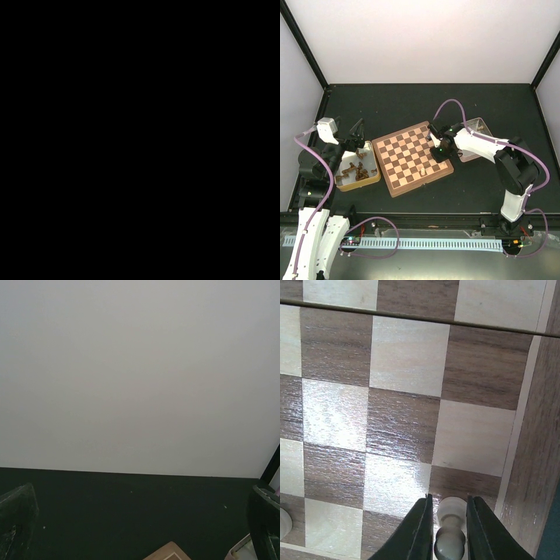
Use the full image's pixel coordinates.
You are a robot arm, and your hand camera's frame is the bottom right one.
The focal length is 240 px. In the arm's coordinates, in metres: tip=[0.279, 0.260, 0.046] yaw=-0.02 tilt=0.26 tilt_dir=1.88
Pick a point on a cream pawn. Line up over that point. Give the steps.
Cream pawn: at (451, 538)
Going straight down, the gripper lands at: (449, 509)
Gap right in the image ~ 0.001 m
Gap up in the image ~ -0.004 m
Image right, in the arm's axes = (cos(yaw), sin(yaw)) = (cos(-0.02), sin(-0.02)) = (1.000, -0.020)
Image up, in the arm's axes = (-sin(yaw), cos(yaw)) = (0.020, 1.000)
Move = gap right * image right + gap up * image up = 0.001 * (1.000, -0.020) + (-0.004) * (0.020, 1.000) = (0.001, -0.004) m
Target = tip + move = (0.279, 0.260) + (0.001, -0.004) = (0.280, 0.256) m
Distance to move = sqrt(0.001**2 + (-0.004)**2) = 0.004 m
Lined up before moving (within 0.02 m)? 0.004 < 0.02, so yes
